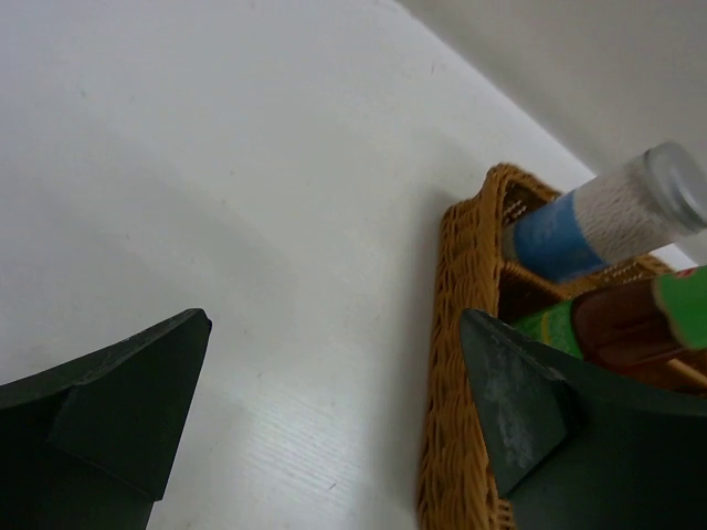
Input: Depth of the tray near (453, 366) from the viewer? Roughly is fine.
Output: around 278mm
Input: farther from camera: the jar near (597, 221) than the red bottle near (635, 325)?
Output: yes
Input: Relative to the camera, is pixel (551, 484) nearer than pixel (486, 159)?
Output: yes
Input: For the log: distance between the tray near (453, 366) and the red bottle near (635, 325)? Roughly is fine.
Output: around 104mm
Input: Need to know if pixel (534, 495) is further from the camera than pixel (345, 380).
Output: no
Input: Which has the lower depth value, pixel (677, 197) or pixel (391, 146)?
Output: pixel (677, 197)
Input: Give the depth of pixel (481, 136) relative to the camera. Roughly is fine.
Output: around 459mm
